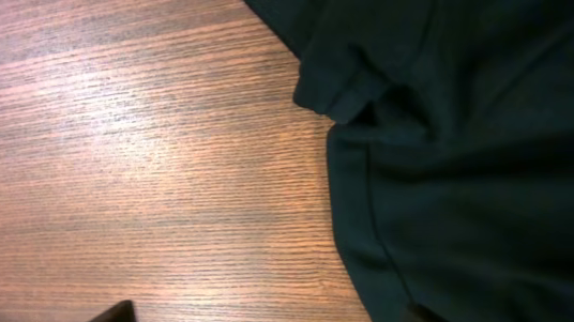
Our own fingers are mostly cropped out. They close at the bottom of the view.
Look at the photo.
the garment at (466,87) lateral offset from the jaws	2.9 in right
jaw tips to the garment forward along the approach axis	2.7 in
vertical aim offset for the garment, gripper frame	2.1 in up
